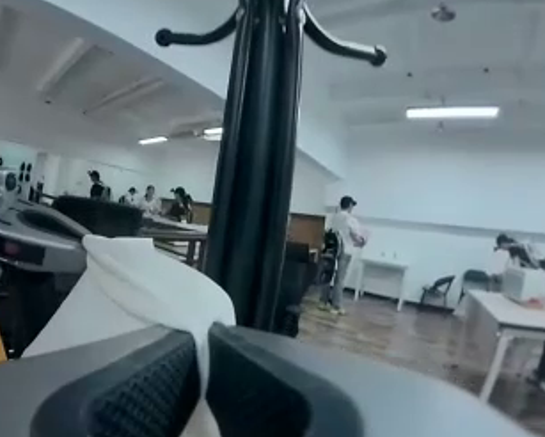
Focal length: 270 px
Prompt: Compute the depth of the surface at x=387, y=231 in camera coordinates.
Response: 4.82 m

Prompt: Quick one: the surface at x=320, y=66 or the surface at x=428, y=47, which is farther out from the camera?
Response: the surface at x=320, y=66

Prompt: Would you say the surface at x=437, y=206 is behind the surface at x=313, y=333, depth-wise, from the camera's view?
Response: yes

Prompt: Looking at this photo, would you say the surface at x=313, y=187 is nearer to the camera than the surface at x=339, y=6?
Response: no

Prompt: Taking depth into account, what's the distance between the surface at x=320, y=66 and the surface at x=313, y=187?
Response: 2.51 m

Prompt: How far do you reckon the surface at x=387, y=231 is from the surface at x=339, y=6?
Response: 3.67 m

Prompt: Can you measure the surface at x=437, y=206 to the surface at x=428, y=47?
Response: 2.58 m

